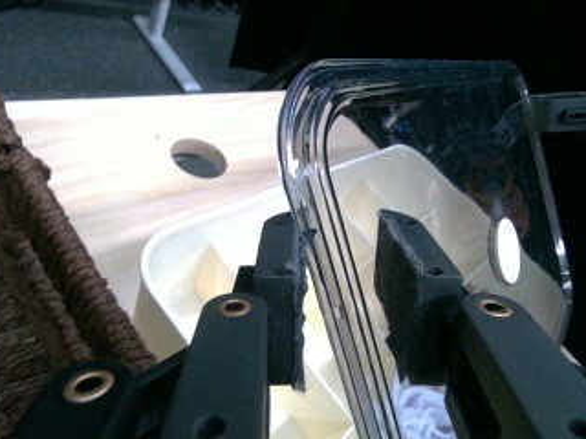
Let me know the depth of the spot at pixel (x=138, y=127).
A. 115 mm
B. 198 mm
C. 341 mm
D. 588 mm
C.
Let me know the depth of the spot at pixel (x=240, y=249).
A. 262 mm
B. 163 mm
A.
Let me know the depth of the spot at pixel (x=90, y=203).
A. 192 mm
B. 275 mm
B.
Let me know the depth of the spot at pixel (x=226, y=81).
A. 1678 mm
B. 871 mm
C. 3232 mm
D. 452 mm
A.
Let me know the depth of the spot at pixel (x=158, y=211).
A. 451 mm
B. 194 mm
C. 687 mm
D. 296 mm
D.
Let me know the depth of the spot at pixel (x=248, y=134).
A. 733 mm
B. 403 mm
B.
